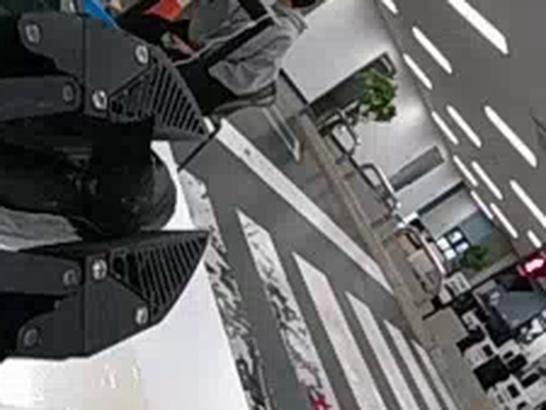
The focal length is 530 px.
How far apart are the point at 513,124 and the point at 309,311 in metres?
4.279

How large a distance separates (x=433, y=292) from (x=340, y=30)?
3.973 m

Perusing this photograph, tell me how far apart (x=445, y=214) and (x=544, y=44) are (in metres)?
3.995

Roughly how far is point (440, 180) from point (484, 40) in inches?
106.04

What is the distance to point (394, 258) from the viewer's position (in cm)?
755.3

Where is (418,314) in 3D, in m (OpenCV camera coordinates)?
(1.951, 1.464, 6.876)

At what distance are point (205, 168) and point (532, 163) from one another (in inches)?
191.59

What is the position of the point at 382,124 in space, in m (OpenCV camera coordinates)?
(1.611, -1.177, 7.557)

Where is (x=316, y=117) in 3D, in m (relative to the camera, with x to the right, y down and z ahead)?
(0.647, -1.253, 7.521)

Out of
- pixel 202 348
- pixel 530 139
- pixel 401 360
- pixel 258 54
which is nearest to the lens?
pixel 202 348

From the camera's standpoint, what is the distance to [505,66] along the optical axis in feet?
17.397

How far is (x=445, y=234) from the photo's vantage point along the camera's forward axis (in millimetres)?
7811

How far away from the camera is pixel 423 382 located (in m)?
5.173

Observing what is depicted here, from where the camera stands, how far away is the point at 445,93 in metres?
7.110

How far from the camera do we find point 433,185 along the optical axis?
768.7 cm

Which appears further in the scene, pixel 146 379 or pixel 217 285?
pixel 217 285

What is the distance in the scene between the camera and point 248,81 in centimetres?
245.1

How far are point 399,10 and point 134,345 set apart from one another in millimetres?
7516

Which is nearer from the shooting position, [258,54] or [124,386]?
[124,386]

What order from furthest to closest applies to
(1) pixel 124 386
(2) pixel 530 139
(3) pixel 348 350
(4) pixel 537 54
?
(2) pixel 530 139 → (4) pixel 537 54 → (3) pixel 348 350 → (1) pixel 124 386

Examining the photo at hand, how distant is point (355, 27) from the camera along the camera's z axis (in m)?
7.170

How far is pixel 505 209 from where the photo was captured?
24.565 ft

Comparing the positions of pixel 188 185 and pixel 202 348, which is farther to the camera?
pixel 188 185
